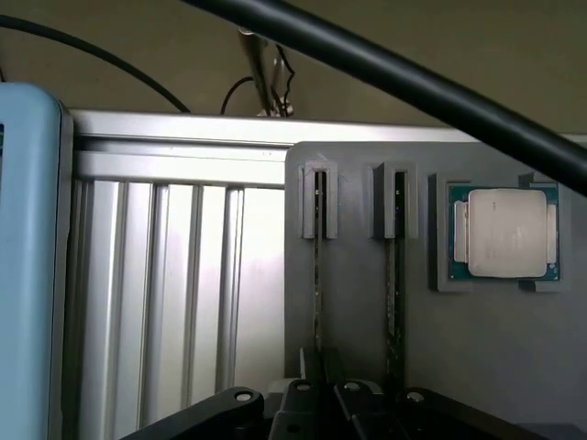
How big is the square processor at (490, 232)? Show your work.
Real size ≈ 5.2 cm
Edges: (449, 232), (557, 233)
Apparent size = √((557 - 449)² + (233 - 232)²) = 108 px
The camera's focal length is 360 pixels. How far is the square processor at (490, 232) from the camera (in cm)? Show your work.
Depth = focal length · real size / apparent size = 360 · 5.2 / 108 = 17.3 cm
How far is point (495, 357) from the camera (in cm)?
18.2
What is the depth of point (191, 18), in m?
1.08
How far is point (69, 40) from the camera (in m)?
0.28
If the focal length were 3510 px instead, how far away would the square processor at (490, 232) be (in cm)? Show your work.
Depth = focal length · real size / apparent size = 3510 · 5.2 / 108 = 169.0 cm
